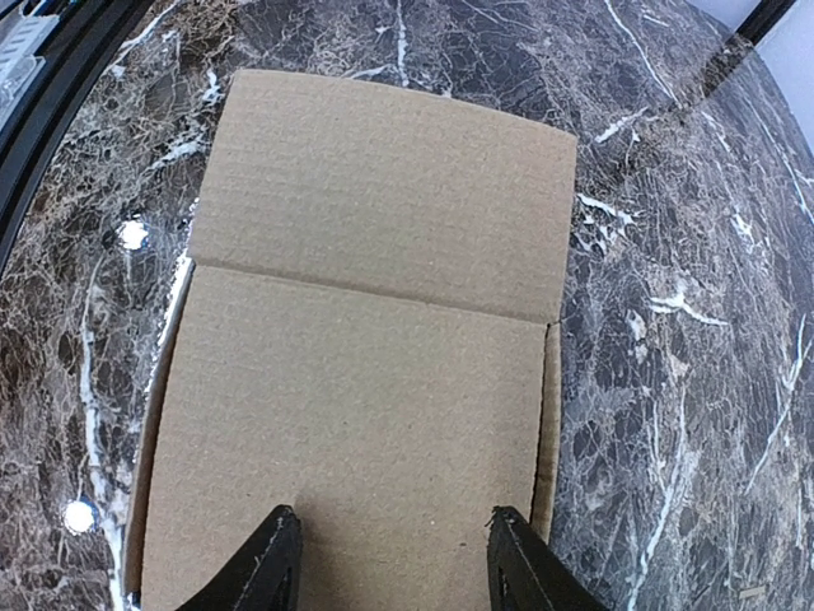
[request] Along the camera's axes (x forward, y left, z up), how many m is the small bright glare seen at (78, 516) from the gripper's fingertips in x, in y, and in z? Make each value positive if it lies on that axis's positive side of the fingertips.
[reply] (0.040, 0.132, -0.035)
